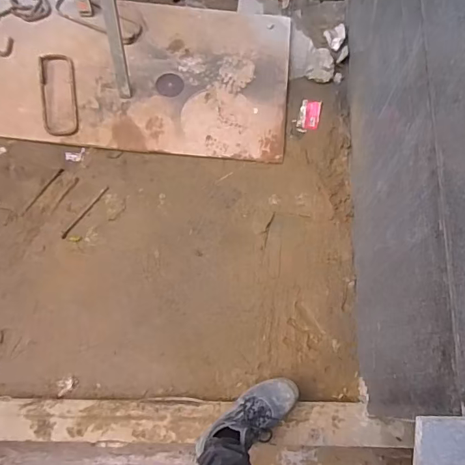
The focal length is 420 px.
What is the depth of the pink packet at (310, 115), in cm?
148.2
